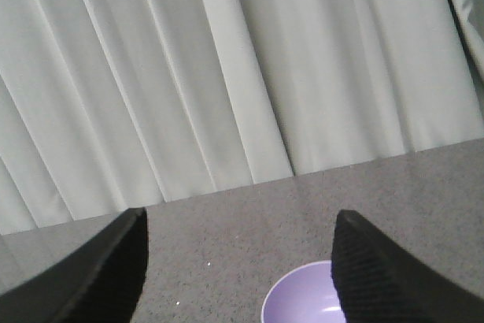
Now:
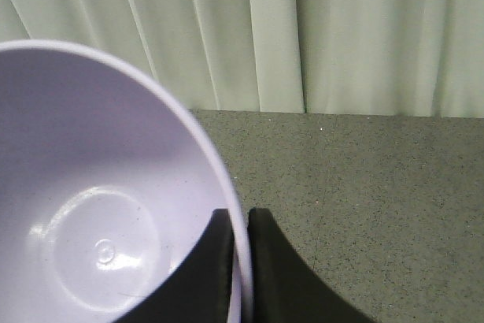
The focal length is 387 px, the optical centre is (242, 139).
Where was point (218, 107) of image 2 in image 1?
[215, 189]
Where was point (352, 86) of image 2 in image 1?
[329, 141]
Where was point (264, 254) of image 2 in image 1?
on the gripper
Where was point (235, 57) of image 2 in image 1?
[222, 137]
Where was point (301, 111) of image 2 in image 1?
[291, 175]
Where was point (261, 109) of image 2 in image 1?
[254, 182]
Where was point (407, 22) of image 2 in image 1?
[357, 76]
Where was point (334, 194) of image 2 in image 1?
[332, 227]
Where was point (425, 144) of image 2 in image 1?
[406, 173]
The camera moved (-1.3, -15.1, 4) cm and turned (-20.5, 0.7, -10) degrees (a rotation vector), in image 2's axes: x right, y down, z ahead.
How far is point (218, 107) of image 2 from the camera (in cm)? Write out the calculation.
Same point in image 1: (215, 189)
Lens distortion: small
Corrected for the turn = (215, 189) rotated by (20.5, -0.7, 10) degrees = (214, 43)
Shift in y = 43 - 107 = -64 px
Pixels from centre = 43 - 139 = -96 px
Depth = (focal length * move down - pixels from centre * move ahead) / shift = (387 * (-15.1) - (-96) * 4) / (-64) = (-5843.7 - (-384)) / (-64) = -5459.7 / (-64) = 85.3 cm
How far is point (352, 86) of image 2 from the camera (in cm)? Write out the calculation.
Same point in image 1: (329, 141)
Lens distortion: small
Corrected for the turn = (329, 141) rotated by (20.5, -0.7, 10) degrees = (340, 14)
Shift in y = 14 - 86 = -72 px
Pixels from centre = 14 - 139 = -125 px
Depth = (focal length * move down - pixels from centre * move ahead) / shift = (387 * (-15.1) - (-125) * 4) / (-72) = (-5843.7 - (-500)) / (-72) = -5343.7 / (-72) = 74.2 cm
